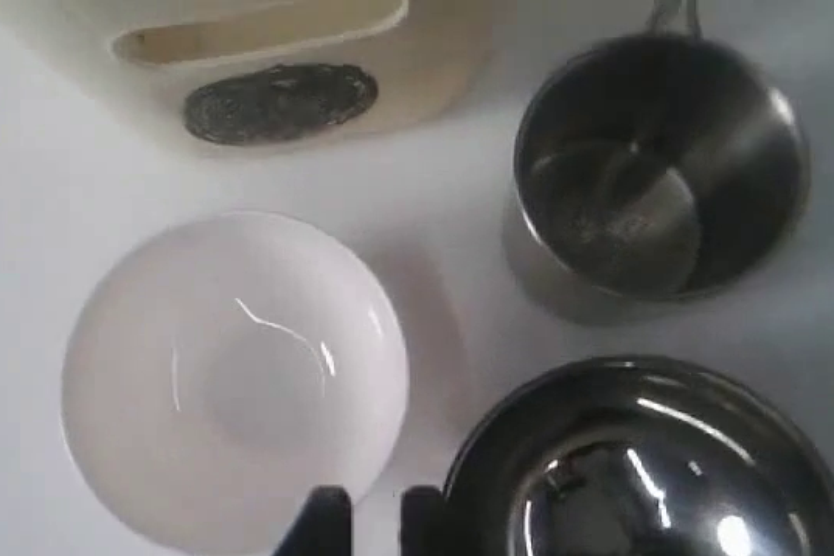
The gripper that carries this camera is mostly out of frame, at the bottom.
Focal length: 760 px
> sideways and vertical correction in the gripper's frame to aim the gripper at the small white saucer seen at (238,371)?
Move the gripper 5cm left and 5cm down.
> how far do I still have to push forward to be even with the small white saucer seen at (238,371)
Close to 18cm.
